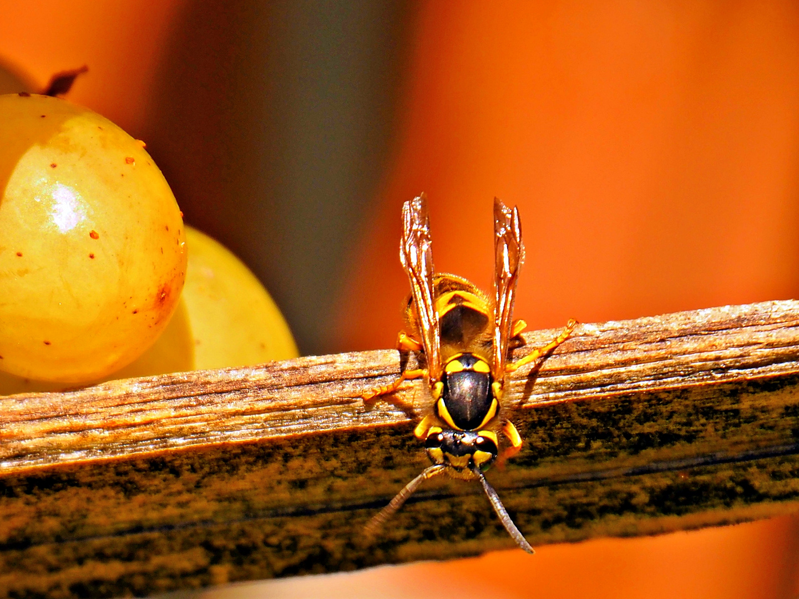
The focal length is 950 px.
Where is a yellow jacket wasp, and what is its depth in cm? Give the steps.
Position in the image: (463, 356)
Edge pixels: (495, 199), (526, 551)
Size in the image = √((526 − 495)² + (551 − 199)²) = 353 px
True size ≈ 1.7 cm
Distance from the camera = focal length × true size ÷ size in the image = 950 × 1.7 ÷ 353 = 4.6 cm
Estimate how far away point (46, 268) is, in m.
0.036
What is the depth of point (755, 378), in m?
0.037
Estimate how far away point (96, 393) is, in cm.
3.7
